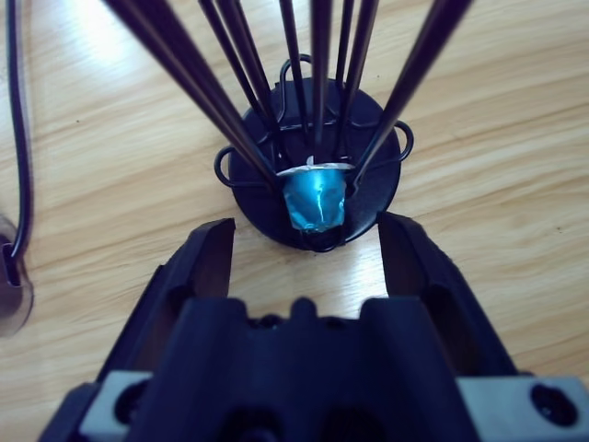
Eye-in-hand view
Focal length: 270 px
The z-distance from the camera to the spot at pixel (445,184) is 7.0 inches.
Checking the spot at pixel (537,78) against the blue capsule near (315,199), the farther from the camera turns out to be the spot at pixel (537,78).
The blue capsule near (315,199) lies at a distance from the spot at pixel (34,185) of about 8.5 inches.
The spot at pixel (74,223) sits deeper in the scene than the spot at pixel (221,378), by 5.7 inches.
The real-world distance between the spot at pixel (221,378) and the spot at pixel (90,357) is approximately 8.1 inches.
